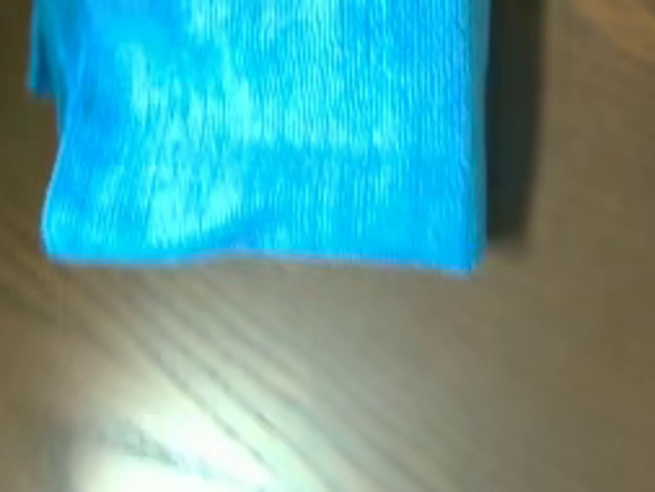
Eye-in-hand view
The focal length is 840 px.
**Question:** Can you tell how far the surface at (322, 47) is from the camera (millimetres)? No need to be exact. Answer in a sentence.
**Answer:** Relative to the camera, the surface at (322, 47) sits at a depth of 249 millimetres.

**Question:** From this vantage point, how far off is the surface at (555, 60) (millimetres)? No need to be exact. Answer in a sentence.
**Answer:** From the viewpoint of this photo, the surface at (555, 60) is 270 millimetres away.

**Question:** What depth does the camera see the surface at (495, 488) at (millimetres)? No need to be exact. Answer in a sentence.
**Answer:** The surface at (495, 488) has a depth from the camera of 262 millimetres.

**Question:** What depth does the camera see the surface at (565, 387) at (millimetres)? No need to be exact. Answer in a sentence.
**Answer:** The surface at (565, 387) lies at roughly 259 millimetres from the camera.

**Question:** how far apart the surface at (565, 387) and the surface at (495, 488)
Answer in millimetres. No need to be exact. Answer in a sentence.
**Answer:** A straight line from the surface at (565, 387) to the surface at (495, 488) would be 38 millimetres long.

**Question:** The surface at (239, 462) is how far from the camera (millimetres)? No need to be exact. Answer in a sentence.
**Answer:** The surface at (239, 462) lies at roughly 287 millimetres from the camera.

**Question:** Estimate the camera's range to the surface at (130, 63). Answer in millimetres. No need to be exact. Tell me briefly.
**Answer:** The scene depth at the surface at (130, 63) is 273 millimetres.

